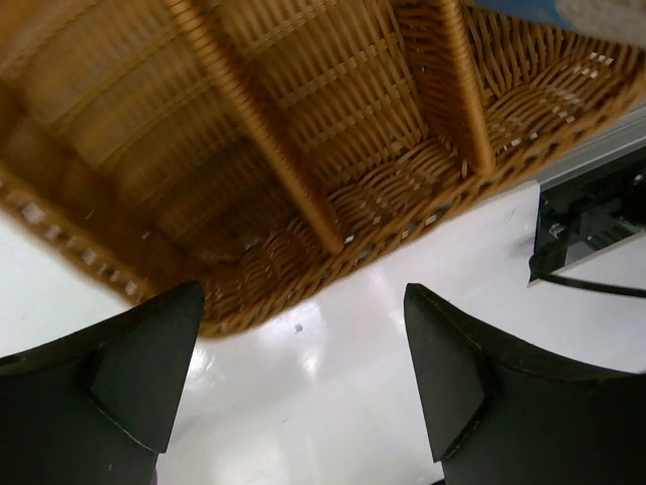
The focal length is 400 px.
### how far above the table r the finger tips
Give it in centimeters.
The drop is 10.7 cm.

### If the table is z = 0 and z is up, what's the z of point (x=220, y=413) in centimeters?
It's 0.0 cm up.

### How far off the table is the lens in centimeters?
The camera is at 21.1 cm.

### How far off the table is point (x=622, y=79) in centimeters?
Its height is 4.9 cm.

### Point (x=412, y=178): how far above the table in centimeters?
It's 2.8 cm up.

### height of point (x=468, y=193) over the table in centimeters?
It's 5.4 cm up.

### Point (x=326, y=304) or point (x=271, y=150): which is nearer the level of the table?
Point (x=326, y=304) is lower.

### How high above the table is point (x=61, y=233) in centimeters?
It's 5.4 cm up.

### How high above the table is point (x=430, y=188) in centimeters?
It's 4.2 cm up.

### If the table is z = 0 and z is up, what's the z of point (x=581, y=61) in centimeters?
It's 2.5 cm up.

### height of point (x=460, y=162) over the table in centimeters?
It's 4.0 cm up.

